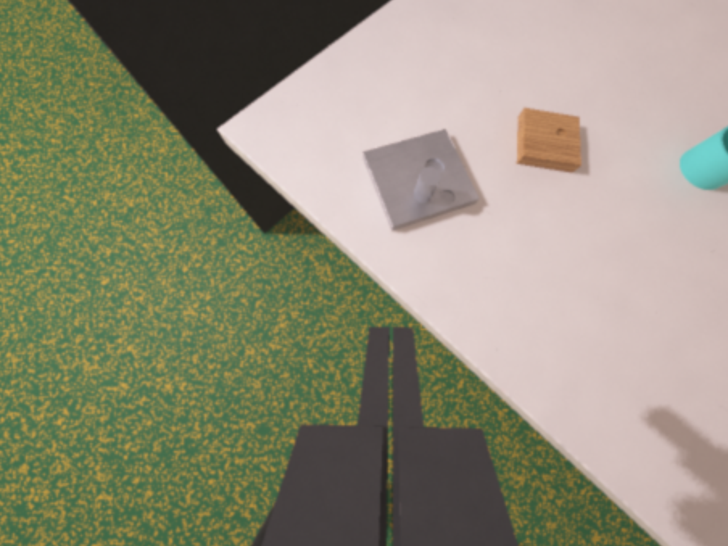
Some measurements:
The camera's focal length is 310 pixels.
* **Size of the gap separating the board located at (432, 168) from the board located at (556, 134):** 0.067 metres
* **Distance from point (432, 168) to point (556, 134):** 0.171 metres
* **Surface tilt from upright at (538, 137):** 90 degrees
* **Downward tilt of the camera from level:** 76 degrees
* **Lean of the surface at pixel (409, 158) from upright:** 90 degrees
